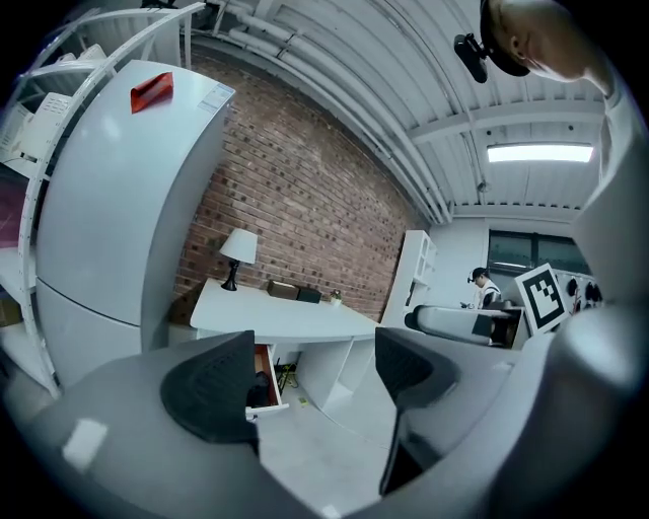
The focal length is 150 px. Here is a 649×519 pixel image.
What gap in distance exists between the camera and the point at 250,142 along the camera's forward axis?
89.1 centimetres

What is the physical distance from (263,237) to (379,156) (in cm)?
174.1

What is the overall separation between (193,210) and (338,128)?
1508 millimetres

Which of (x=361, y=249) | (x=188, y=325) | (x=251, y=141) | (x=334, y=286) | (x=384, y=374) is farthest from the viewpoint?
(x=361, y=249)

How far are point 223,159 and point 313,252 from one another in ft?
3.216

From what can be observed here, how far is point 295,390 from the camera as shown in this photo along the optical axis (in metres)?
1.017

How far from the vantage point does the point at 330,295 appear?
1467mm

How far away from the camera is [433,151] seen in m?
1.566

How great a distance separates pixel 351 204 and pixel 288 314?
119.6 centimetres

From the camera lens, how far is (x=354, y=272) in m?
1.617

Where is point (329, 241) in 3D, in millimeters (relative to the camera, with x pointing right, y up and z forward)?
(71, 147, 1382)

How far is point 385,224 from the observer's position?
185.6 centimetres

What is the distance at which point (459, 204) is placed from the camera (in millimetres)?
2355

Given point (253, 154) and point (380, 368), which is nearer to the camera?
point (380, 368)

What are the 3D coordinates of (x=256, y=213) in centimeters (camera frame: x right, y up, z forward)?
(-45.4, 31.2, 100.0)

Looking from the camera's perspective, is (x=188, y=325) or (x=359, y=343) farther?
(x=359, y=343)

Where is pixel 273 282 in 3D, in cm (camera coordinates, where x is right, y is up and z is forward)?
(-33.3, -17.1, 103.2)

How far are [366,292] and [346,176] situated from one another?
1.321 metres

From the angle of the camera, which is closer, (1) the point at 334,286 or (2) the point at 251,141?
(2) the point at 251,141

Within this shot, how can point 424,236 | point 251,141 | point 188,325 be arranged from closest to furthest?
1. point 188,325
2. point 251,141
3. point 424,236

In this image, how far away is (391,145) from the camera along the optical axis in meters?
1.382

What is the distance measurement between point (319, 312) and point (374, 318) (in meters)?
1.304

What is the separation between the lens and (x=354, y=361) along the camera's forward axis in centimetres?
114.1
